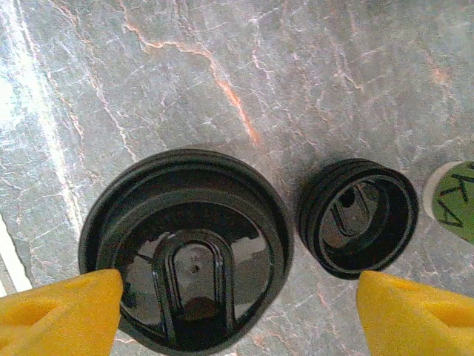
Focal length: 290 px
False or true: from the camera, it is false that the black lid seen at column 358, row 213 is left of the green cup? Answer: false
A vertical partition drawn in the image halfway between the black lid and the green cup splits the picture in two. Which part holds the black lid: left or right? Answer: left
